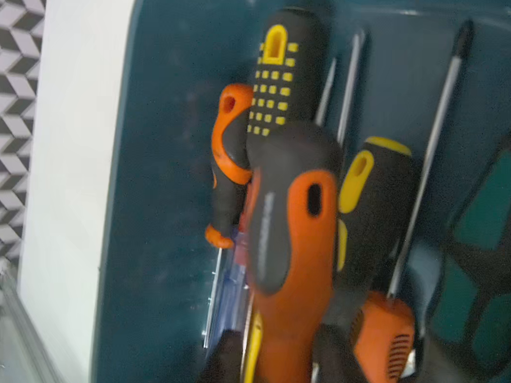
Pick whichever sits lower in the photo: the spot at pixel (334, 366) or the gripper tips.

the spot at pixel (334, 366)

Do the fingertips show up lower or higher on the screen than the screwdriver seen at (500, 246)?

lower

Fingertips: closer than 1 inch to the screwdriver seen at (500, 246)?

no

